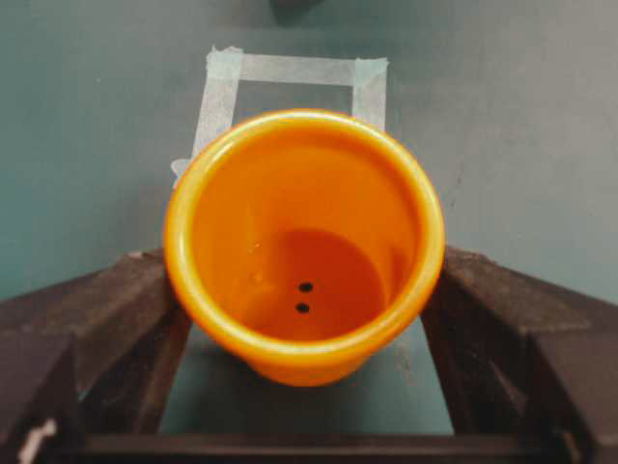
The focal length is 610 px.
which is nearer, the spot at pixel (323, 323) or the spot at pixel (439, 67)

the spot at pixel (323, 323)

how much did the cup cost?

can't tell from the photo

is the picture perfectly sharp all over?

no, it looks a bit soft, and the gripper parts near the bottom are blurry.

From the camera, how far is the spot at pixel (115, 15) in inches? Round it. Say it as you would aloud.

nine inches

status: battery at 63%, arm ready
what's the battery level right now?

the battery is at 63%.

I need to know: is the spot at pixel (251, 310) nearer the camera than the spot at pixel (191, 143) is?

yes

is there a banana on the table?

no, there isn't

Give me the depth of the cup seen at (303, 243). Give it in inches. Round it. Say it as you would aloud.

six inches

